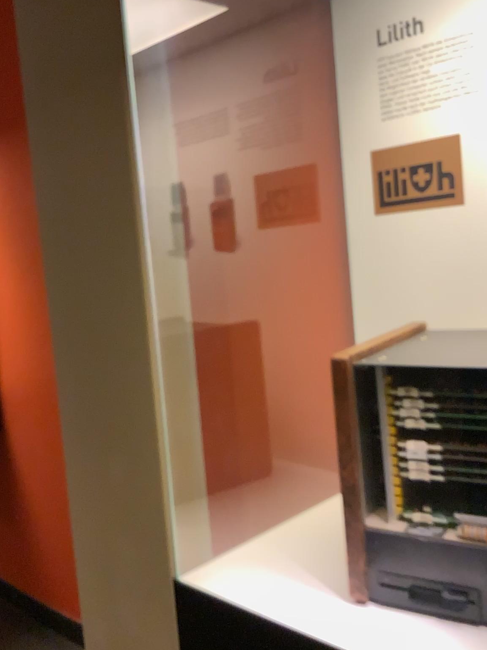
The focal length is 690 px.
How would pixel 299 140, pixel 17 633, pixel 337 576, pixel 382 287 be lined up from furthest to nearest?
pixel 17 633
pixel 299 140
pixel 382 287
pixel 337 576

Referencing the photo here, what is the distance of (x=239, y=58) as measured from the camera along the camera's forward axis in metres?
1.74

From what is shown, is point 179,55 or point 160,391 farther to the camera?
point 179,55

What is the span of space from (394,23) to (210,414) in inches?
45.3

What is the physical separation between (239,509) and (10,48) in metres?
1.88

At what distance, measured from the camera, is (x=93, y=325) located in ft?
6.91

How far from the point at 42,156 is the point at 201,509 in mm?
1223

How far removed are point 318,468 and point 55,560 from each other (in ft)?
4.96

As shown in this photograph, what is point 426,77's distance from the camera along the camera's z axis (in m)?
1.34

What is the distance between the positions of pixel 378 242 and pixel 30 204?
1.54m

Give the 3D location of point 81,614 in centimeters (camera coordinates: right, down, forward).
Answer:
(-56, 99, 240)

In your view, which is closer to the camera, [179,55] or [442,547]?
[442,547]

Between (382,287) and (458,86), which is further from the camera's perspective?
(382,287)

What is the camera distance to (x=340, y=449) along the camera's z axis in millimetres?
1042

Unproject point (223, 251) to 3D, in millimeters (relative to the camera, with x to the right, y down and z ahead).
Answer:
(-30, -110, 1036)

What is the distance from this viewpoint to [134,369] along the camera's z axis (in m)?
2.00

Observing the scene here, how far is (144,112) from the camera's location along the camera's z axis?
1.95 metres

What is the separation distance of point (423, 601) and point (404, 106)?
923mm

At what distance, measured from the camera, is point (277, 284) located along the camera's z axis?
1.74 m

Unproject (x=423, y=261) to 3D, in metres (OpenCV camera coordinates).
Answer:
(0.37, -0.13, 1.40)

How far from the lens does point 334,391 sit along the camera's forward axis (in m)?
1.04

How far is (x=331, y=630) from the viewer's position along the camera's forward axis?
99 centimetres

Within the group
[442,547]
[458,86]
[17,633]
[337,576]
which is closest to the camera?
[442,547]
